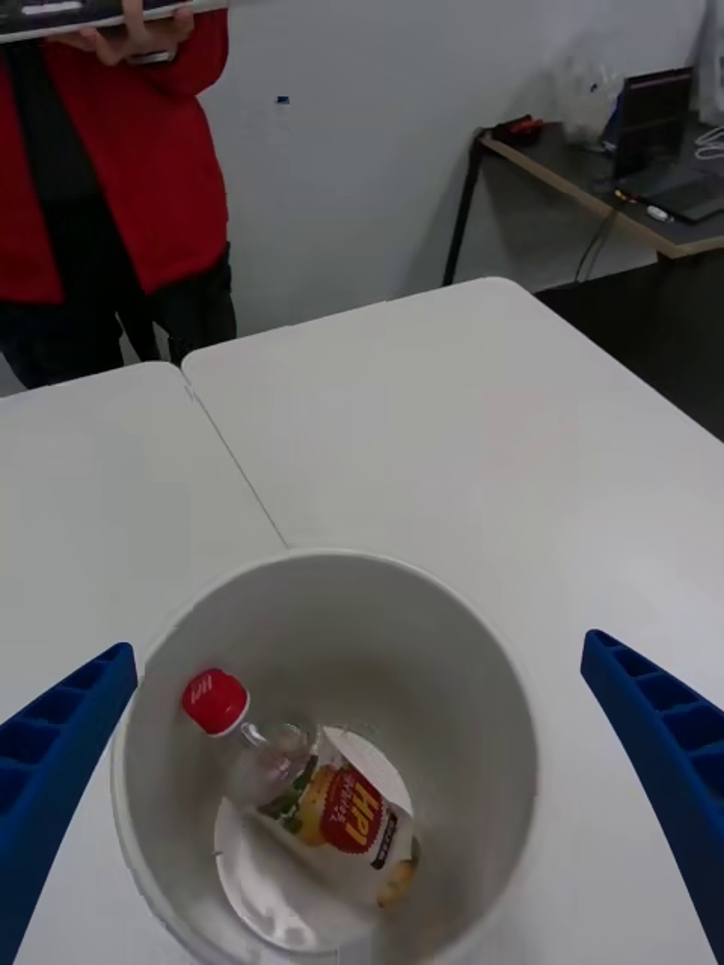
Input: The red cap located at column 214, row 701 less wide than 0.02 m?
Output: Nope
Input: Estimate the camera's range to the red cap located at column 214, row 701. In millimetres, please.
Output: Close to 329 mm.
